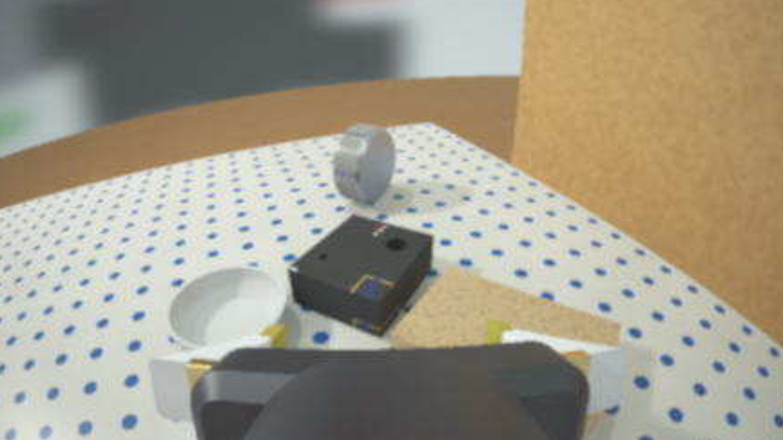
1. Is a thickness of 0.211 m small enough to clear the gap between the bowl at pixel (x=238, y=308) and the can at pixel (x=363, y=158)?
no
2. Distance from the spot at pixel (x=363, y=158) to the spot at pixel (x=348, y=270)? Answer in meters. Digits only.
0.148
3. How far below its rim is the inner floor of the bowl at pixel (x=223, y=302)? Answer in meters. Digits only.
0.021
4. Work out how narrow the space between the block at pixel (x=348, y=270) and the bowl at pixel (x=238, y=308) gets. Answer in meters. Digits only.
0.007
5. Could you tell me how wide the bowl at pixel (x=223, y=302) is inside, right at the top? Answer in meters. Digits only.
0.083
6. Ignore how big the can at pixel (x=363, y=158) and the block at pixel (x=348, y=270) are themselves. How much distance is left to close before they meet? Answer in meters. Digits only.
0.056
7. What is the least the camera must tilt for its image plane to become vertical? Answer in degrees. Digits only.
30
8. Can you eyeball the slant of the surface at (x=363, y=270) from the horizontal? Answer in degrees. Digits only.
0
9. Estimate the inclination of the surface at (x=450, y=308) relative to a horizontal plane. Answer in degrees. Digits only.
0
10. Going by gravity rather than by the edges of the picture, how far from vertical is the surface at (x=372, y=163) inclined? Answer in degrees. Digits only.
1
